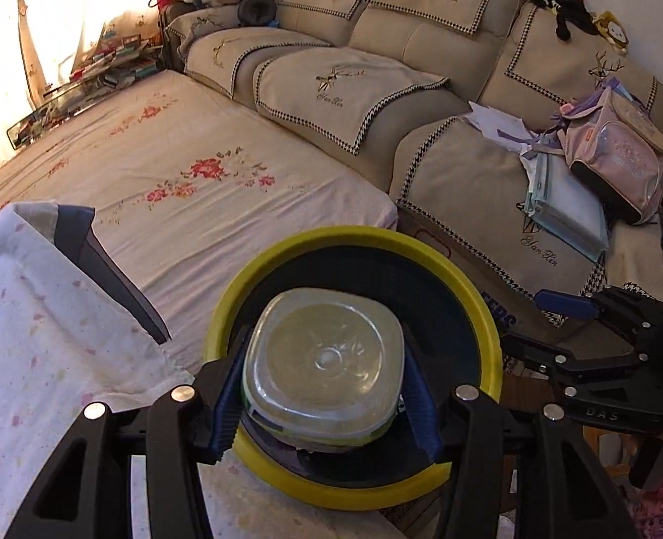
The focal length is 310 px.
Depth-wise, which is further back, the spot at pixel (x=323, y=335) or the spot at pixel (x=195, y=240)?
The spot at pixel (x=195, y=240)

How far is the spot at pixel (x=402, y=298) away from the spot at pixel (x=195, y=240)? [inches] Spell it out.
Twenty-seven inches

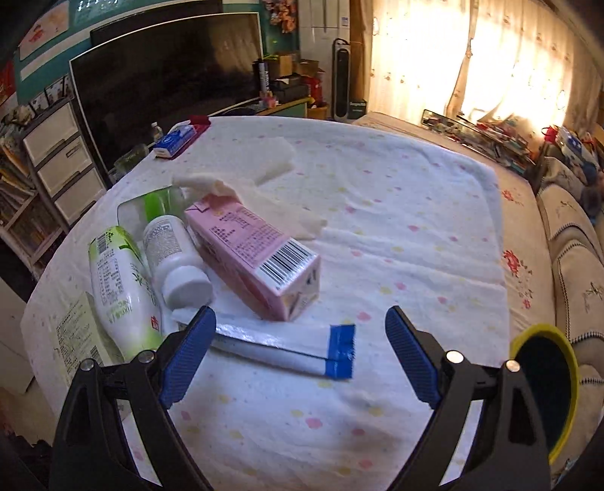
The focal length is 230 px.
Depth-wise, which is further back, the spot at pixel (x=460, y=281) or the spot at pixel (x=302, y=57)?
The spot at pixel (x=302, y=57)

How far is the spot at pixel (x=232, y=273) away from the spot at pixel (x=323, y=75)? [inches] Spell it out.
Ninety-five inches

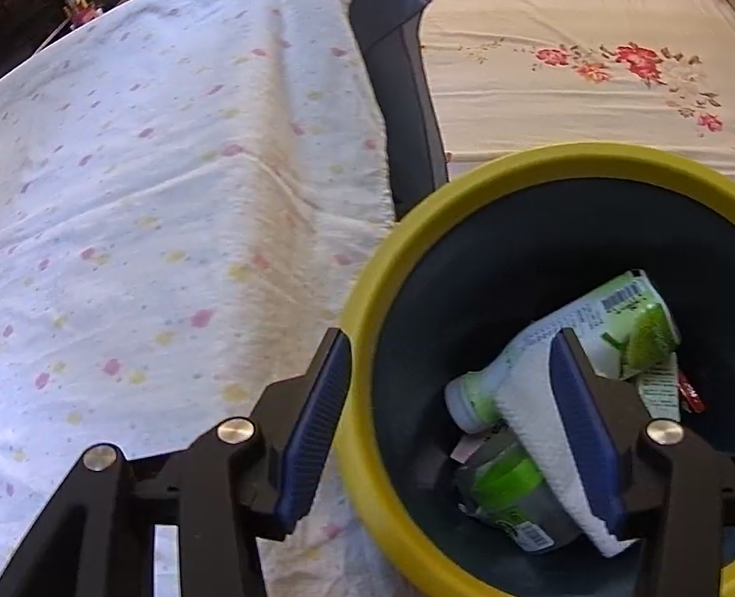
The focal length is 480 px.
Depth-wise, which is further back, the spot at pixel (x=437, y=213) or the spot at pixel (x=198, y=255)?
The spot at pixel (x=437, y=213)

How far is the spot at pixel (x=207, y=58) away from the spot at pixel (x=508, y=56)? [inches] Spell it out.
Thirty-five inches

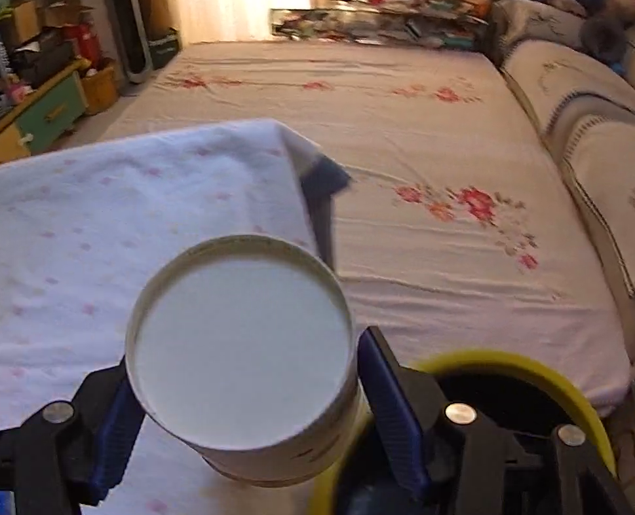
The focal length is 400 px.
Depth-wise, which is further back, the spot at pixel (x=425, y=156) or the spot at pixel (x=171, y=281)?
The spot at pixel (x=425, y=156)

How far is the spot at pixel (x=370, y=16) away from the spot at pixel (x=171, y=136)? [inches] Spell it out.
Eighty-four inches

